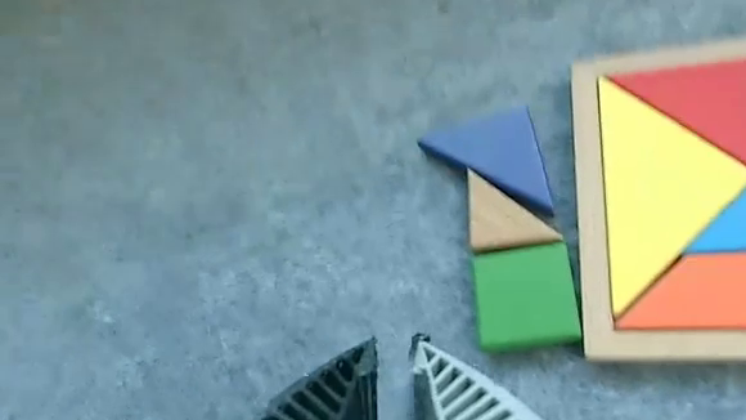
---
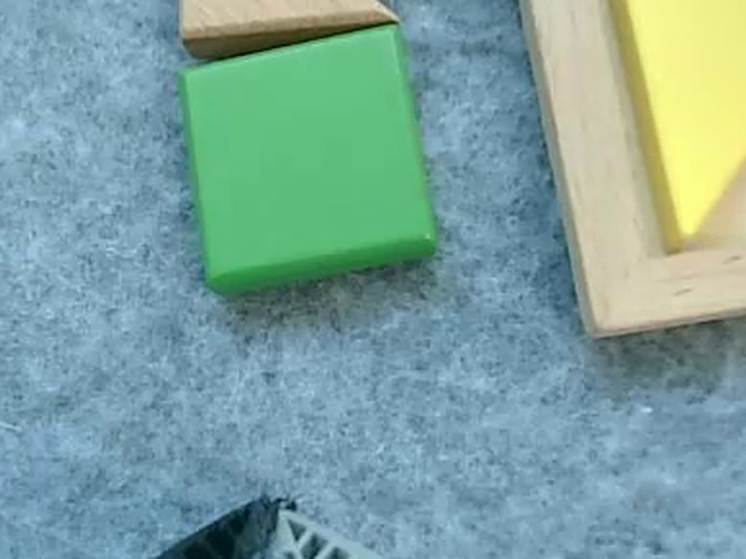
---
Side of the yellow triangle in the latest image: right.
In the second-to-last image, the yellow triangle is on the right.
